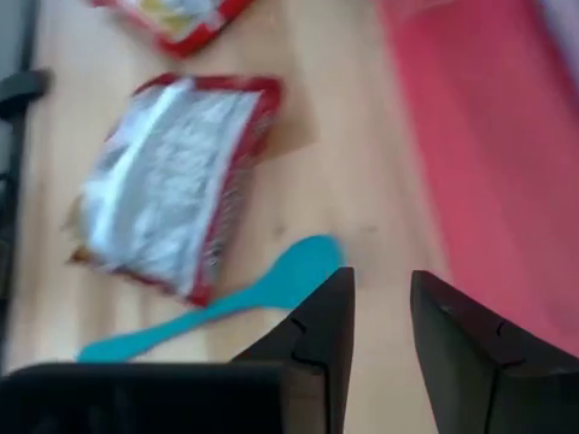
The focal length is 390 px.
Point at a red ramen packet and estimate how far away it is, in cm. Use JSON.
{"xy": [158, 206], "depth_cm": 21.3}
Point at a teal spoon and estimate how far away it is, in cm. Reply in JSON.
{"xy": [308, 263], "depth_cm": 21.4}
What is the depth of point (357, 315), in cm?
20.6
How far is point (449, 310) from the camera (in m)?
0.08
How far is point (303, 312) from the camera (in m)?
0.08
